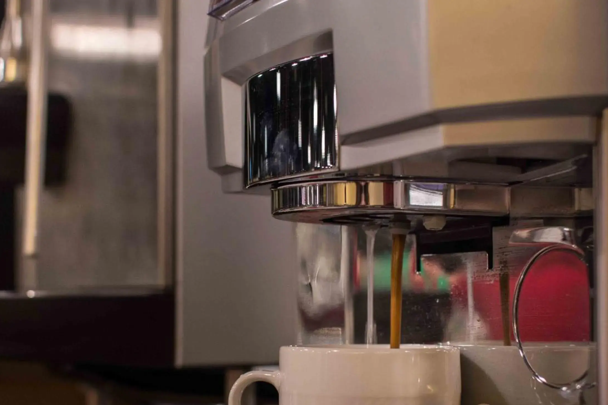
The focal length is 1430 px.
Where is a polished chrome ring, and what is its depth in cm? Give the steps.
Position in the image: (385, 200)
Edge pixels: (273, 202), (507, 198)
Apparent span = √((507 - 273)² + (202 - 198)²) = 234 px
Physical span ≈ 10.9 cm
Distance from the camera = focal length · physical span / apparent span = 1430 · 10.9 / 234 = 66.6 cm
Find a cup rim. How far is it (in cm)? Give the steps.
Position in the image: (372, 349)
Edge pixels: (281, 347), (458, 349)
Apparent span = √((458 - 281)² + (349 - 347)²) = 177 px
Physical span ≈ 8.2 cm
Distance from the camera = focal length · physical span / apparent span = 1430 · 8.2 / 177 = 66.2 cm
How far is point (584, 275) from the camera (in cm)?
66.1
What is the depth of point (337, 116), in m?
0.632
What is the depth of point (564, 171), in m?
0.652
